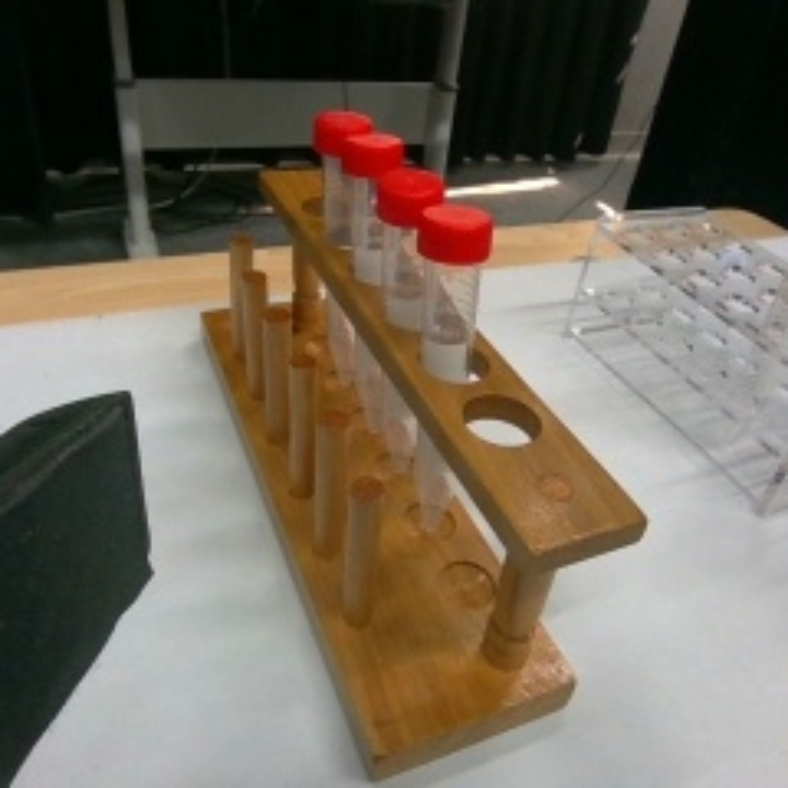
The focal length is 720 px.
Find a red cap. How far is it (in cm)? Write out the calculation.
Pixel: (454, 224)
Edges: (421, 234), (490, 234)
Size in the image = 490 - 421 = 69 px
Physical size ≈ 1.9 cm
Distance = focal length * physical size / size in the image = 720 * 1.9 / 69 = 19.8 cm
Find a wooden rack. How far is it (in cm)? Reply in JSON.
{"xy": [451, 668], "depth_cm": 21.6}
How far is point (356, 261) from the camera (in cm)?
25.8
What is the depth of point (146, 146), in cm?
158.9
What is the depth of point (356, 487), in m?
0.20
